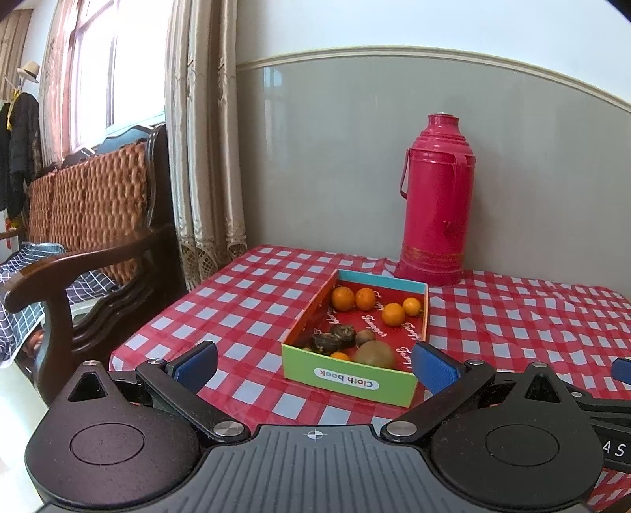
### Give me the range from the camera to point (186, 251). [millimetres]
790

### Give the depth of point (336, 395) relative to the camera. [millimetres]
339

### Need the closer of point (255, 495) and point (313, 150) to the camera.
point (255, 495)

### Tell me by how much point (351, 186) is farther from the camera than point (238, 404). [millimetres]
413

